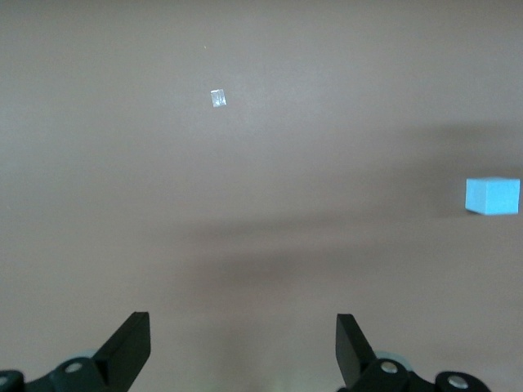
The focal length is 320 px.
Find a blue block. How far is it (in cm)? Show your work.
Location: (493, 195)
Opposite edges: (492, 177), (492, 214)
Span in pixels = 214 - 177 = 37 px
Real span: about 6.7 cm
Depth = focal length * real span / span in pixels = 320 * 6.7 / 37 = 57.9 cm
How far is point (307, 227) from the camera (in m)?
0.62
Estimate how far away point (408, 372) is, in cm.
10.2
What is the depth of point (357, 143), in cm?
59.3
